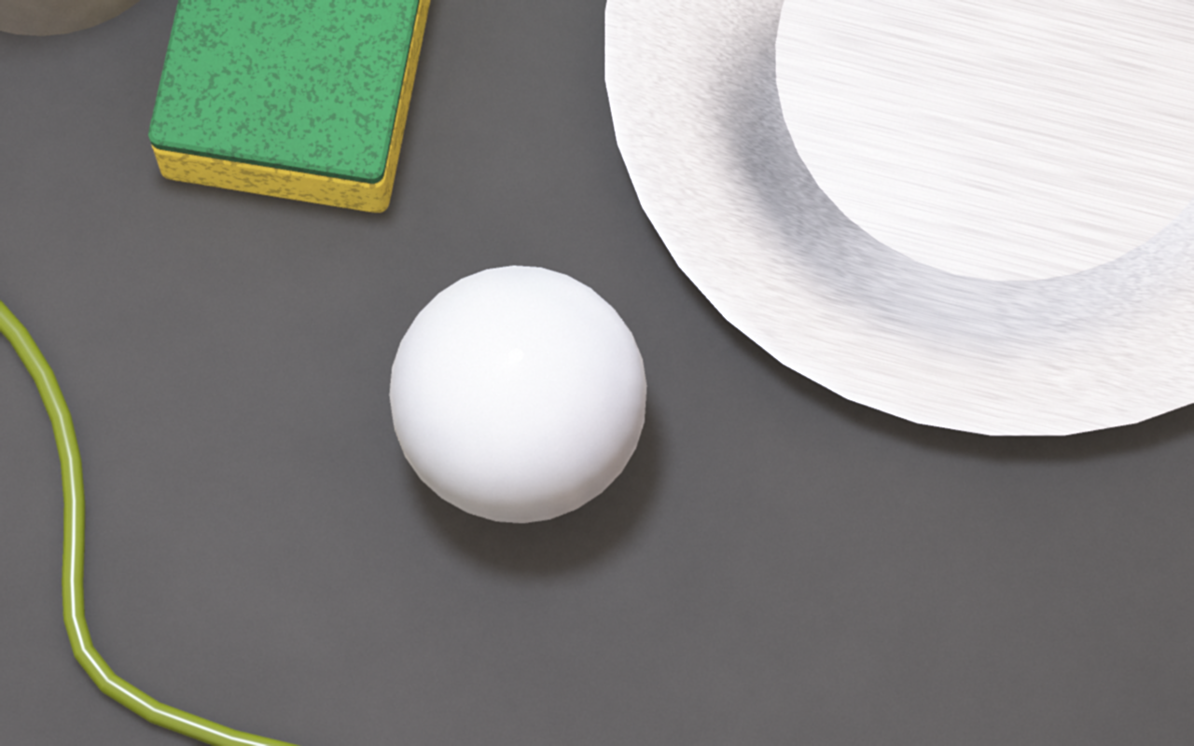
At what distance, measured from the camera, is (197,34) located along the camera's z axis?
90.0 centimetres

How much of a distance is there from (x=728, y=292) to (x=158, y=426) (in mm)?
158

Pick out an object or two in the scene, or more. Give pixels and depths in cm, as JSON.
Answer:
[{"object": "ball", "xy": [518, 394], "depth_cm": 83.1}]

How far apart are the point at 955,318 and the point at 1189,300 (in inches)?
2.49

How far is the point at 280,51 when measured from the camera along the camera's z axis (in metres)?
0.898

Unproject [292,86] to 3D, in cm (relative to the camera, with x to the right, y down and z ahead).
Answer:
(-8.2, -7.7, 89.5)

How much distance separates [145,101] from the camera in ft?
3.035

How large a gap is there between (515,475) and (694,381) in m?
0.082

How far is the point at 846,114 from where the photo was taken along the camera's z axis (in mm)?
920

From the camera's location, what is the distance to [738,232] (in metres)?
0.901

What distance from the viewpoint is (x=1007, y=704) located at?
0.875 m

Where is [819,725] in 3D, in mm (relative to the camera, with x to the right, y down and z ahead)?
(58, 92, 873)

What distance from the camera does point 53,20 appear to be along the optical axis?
92.1 cm

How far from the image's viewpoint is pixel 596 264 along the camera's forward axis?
2.989 feet

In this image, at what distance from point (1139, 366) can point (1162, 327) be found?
0.045 ft

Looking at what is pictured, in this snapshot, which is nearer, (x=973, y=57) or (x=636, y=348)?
(x=636, y=348)
